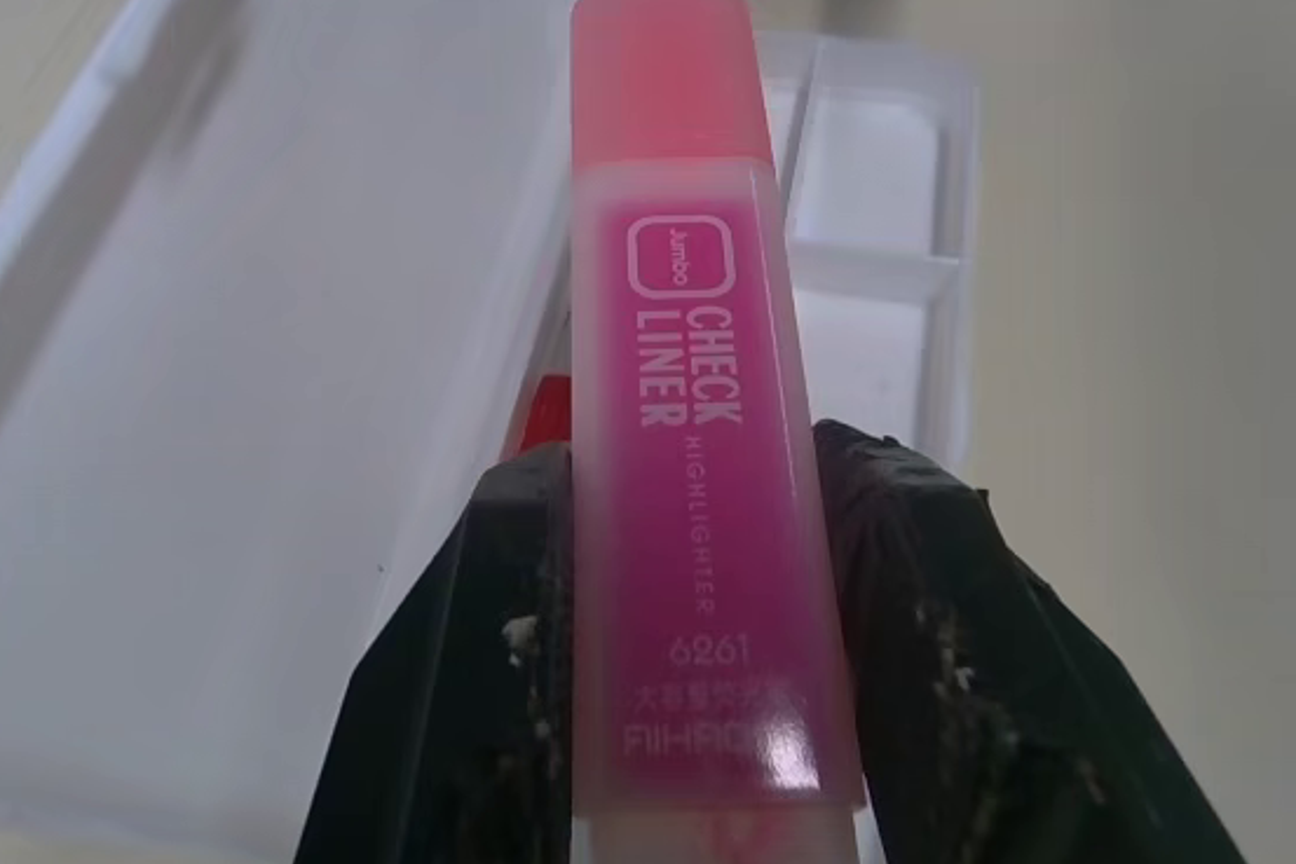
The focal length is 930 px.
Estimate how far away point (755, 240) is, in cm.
10.5
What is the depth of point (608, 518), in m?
0.090
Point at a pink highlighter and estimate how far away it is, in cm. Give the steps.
Location: (701, 460)
Opposite edges: (572, 434), (811, 433)
Apparent span = √((811 − 572)² + (434 − 433)²) = 239 px
Physical span ≈ 2.4 cm
Depth = focal length × physical span ÷ apparent span = 930 × 2.4 ÷ 239 = 9.3 cm
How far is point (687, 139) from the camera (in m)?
0.114
